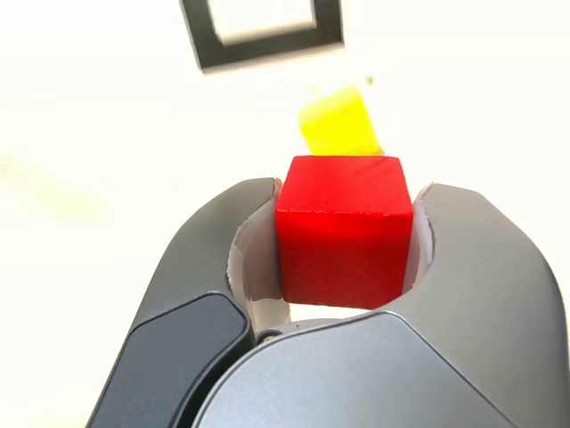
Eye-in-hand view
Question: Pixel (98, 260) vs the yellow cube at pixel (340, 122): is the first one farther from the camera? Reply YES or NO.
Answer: YES

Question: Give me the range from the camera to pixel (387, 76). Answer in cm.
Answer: 22.9

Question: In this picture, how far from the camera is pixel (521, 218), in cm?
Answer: 27.5

